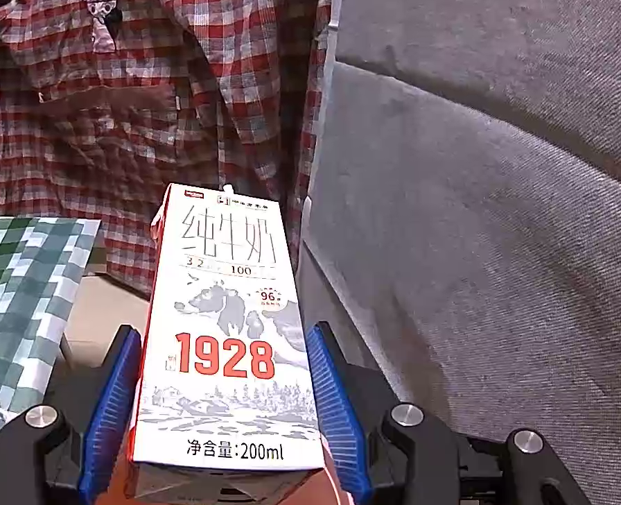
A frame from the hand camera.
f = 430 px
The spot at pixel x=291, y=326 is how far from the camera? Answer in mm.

~129 mm

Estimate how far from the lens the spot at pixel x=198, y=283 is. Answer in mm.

~130 mm

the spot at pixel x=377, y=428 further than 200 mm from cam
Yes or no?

No

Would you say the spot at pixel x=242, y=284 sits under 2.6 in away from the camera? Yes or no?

No

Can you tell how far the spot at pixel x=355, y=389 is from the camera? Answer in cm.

~9.6 cm

